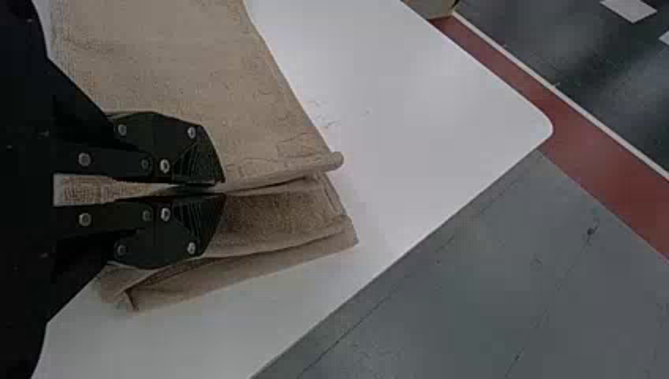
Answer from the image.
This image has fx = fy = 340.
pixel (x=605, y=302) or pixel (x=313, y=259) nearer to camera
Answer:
Pixel (x=313, y=259).
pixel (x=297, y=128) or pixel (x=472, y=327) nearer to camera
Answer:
Pixel (x=297, y=128).
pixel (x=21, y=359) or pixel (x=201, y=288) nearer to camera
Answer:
Pixel (x=21, y=359).
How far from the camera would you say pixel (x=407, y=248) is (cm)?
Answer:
27.4 centimeters.
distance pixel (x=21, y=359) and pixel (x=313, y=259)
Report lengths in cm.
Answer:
16.4 centimeters.
